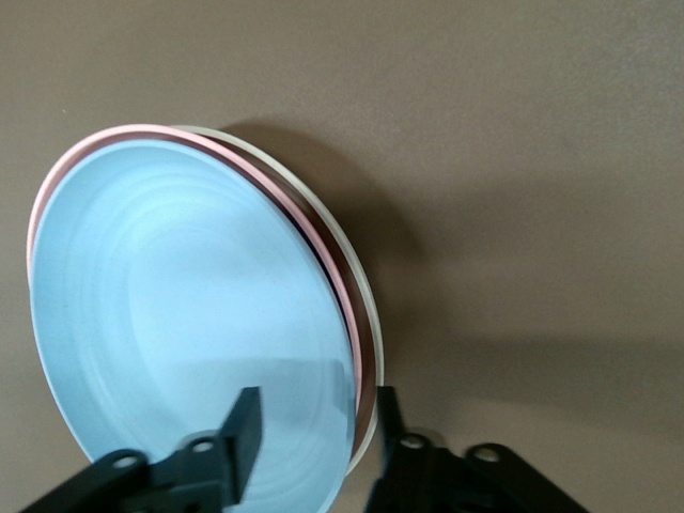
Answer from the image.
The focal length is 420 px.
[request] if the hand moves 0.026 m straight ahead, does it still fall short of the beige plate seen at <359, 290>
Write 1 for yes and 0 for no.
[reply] 0
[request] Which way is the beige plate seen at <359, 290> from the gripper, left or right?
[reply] Right.
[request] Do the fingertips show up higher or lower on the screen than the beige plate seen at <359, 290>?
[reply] Lower.
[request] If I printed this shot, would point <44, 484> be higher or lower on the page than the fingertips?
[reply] Lower.
